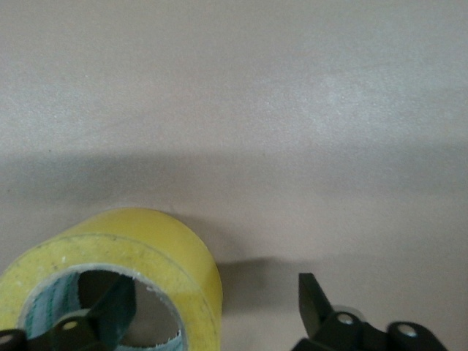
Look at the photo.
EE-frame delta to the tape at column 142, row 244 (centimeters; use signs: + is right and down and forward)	(-2.9, -3.6, -4.0)
